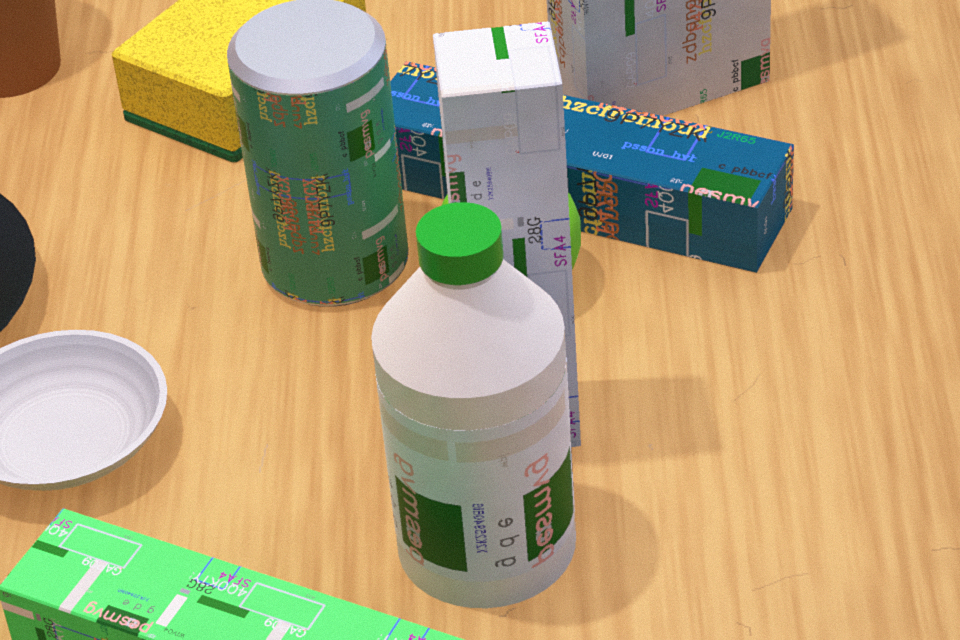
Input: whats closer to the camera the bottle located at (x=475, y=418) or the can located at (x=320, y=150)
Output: The bottle
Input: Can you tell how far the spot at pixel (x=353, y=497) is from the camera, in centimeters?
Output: 98.1 cm
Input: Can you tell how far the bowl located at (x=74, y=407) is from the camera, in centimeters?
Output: 102.6 cm
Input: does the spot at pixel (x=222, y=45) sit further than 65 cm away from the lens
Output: Yes
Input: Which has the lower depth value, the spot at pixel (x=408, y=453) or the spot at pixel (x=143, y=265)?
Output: The spot at pixel (x=408, y=453)
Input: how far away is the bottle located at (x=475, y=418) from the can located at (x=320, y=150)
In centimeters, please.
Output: 18.8 cm
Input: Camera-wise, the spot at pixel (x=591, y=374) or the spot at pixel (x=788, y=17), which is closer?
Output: The spot at pixel (x=591, y=374)
